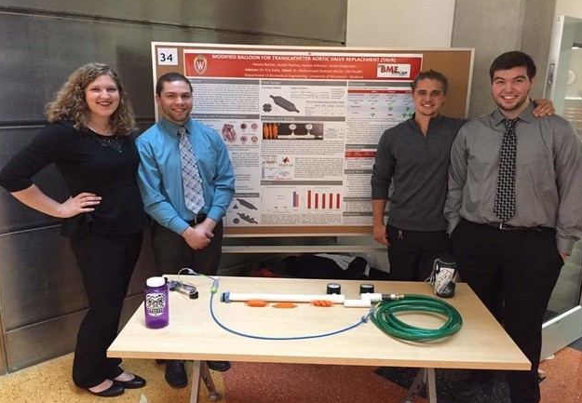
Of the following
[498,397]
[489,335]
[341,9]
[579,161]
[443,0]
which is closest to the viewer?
[489,335]

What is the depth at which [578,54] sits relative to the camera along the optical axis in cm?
246

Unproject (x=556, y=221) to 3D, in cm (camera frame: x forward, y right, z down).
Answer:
(198, 114, 9)

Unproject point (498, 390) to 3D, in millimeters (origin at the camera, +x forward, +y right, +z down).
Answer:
(2456, 1112, 1013)

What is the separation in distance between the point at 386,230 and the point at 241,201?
2.86 feet

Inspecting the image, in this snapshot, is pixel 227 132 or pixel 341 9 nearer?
pixel 227 132

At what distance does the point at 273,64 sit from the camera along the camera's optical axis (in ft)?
8.56

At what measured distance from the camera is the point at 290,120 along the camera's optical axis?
2676 millimetres

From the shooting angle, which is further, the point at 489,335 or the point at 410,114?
the point at 410,114

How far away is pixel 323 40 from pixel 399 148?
1.60m

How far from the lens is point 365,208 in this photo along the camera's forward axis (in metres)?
2.81

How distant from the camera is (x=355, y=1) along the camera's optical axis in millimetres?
3588

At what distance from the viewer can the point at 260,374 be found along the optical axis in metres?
2.56

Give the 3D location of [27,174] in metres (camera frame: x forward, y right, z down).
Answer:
(2.00, -1.14, -0.12)

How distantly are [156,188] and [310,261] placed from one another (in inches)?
57.1

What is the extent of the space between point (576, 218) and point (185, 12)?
242cm

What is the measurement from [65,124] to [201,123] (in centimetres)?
78

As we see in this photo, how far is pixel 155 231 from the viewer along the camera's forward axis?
242 centimetres

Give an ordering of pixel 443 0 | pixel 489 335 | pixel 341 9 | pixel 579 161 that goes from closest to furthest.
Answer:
pixel 489 335, pixel 579 161, pixel 443 0, pixel 341 9

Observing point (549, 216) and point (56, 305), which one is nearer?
point (549, 216)

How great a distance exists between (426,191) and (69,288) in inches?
81.5

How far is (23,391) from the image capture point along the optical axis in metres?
2.41

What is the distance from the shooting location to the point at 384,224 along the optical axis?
2.67 metres
